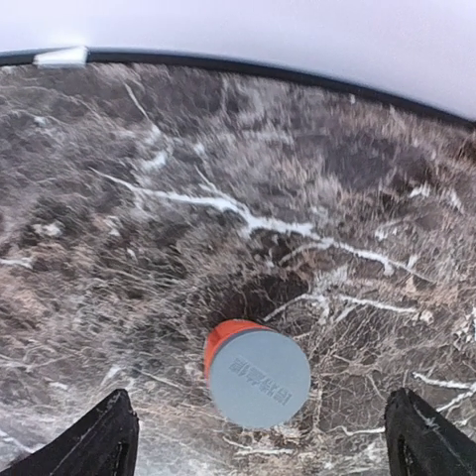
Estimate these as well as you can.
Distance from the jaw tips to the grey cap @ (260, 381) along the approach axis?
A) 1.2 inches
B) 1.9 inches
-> B)
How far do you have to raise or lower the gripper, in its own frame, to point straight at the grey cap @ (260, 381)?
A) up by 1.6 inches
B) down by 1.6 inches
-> B)
